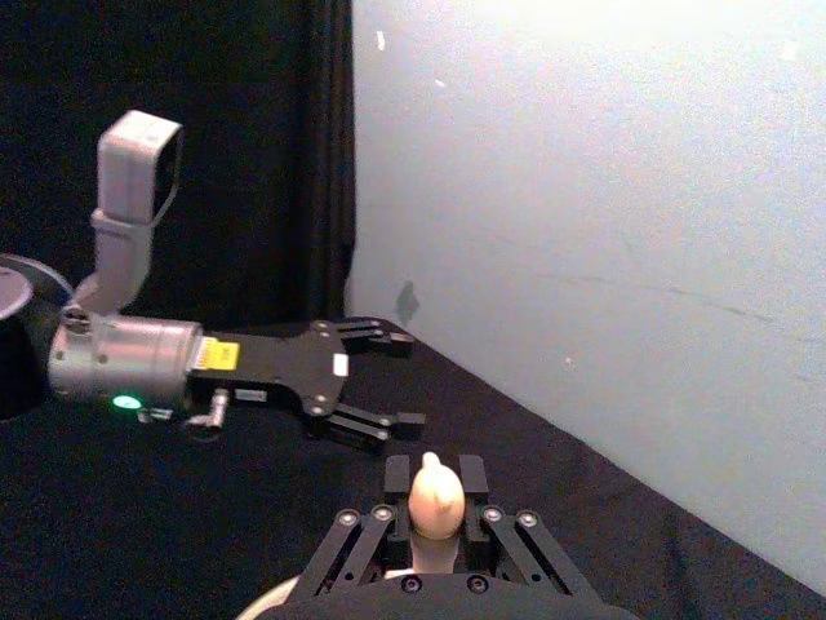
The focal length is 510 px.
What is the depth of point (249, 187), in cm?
90.3
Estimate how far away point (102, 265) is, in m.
0.262
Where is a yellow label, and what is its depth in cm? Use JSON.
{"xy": [216, 355], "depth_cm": 32.3}
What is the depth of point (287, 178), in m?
0.931
